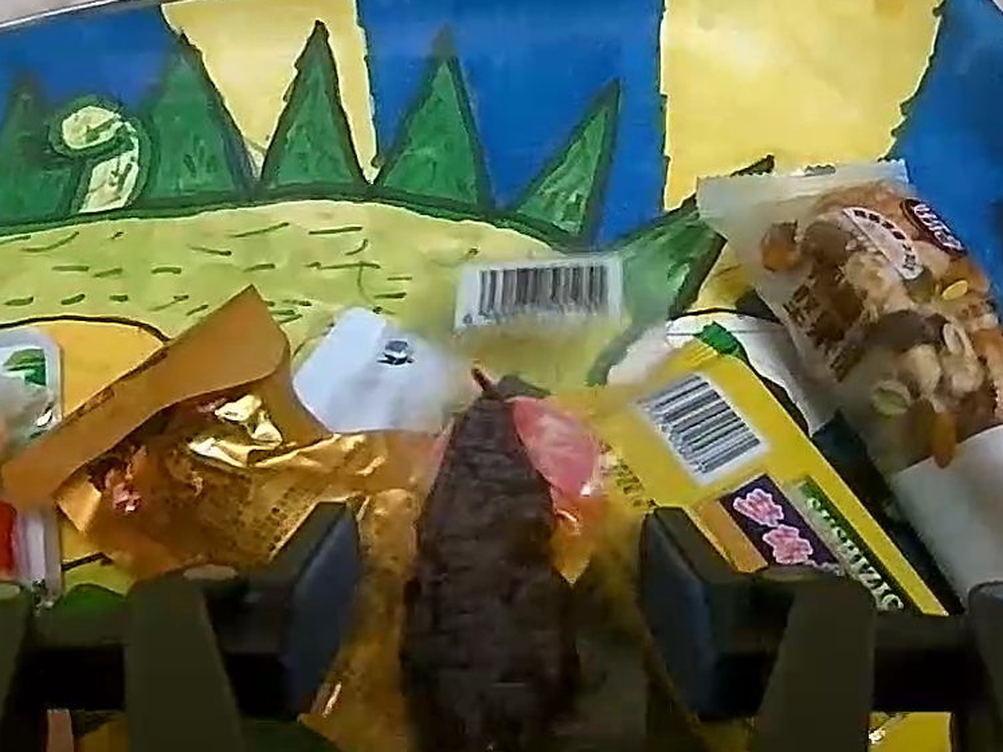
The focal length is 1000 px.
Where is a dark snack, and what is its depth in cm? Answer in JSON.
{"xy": [488, 570], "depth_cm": 14.3}
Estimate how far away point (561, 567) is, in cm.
14.6
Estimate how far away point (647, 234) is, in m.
0.25
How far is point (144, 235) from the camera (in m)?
0.24
